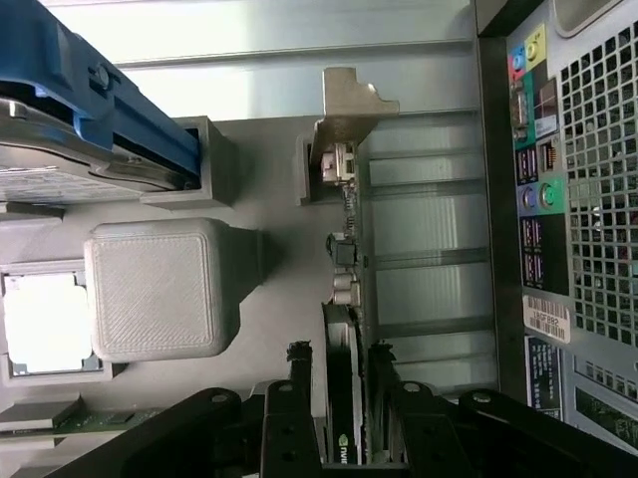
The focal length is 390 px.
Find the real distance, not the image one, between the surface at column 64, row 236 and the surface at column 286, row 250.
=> They're about 123 millimetres apart.
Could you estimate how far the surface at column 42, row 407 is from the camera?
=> I'd estimate 207 millimetres.
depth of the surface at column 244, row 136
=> Somewhere near 215 millimetres.
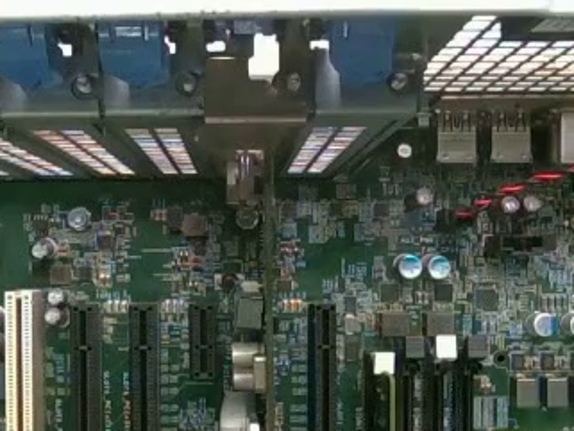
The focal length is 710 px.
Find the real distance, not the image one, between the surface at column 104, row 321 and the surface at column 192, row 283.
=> They're about 33 millimetres apart.
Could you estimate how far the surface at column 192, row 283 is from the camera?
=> I'd estimate 243 millimetres.
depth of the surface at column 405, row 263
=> Somewhere near 241 millimetres.
